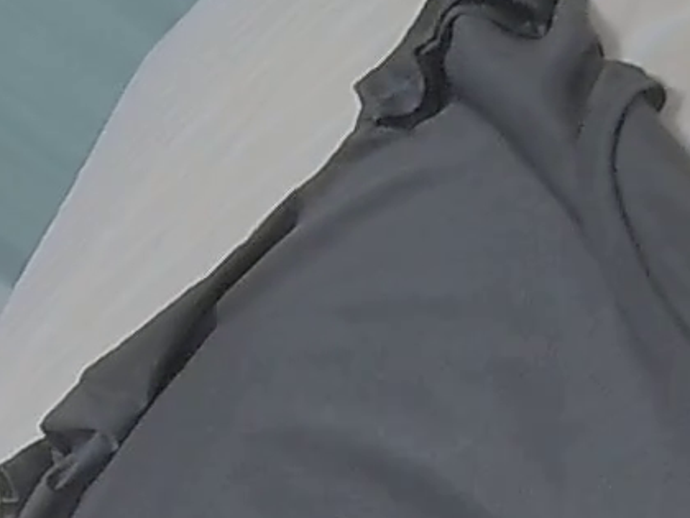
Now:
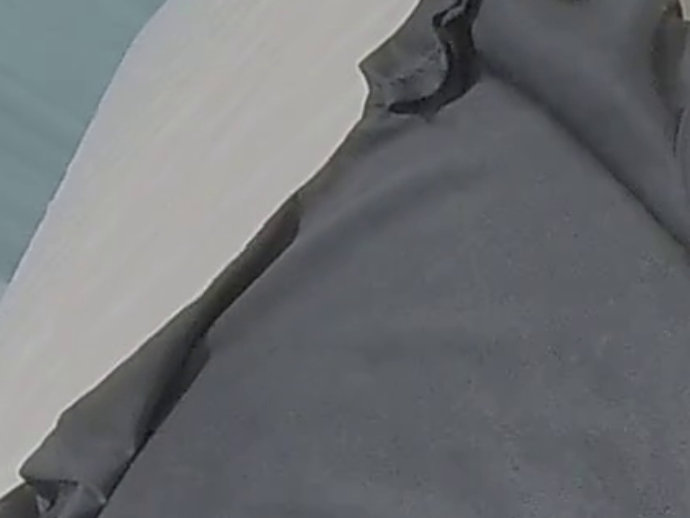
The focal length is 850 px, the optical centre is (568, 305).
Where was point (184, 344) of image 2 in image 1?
[196, 312]
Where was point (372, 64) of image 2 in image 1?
[363, 86]
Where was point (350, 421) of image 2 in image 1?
[331, 365]
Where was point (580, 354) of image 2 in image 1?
[504, 304]
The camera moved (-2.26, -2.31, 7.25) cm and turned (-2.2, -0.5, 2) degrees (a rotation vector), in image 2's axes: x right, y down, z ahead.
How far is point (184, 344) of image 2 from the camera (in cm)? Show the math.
In image 1: (196, 312)
Lens distortion: too large to triangulate
Depth ≈ 37.8 cm
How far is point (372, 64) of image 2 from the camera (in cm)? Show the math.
In image 1: (363, 86)
Lens distortion: too large to triangulate
Depth ≈ 36.2 cm
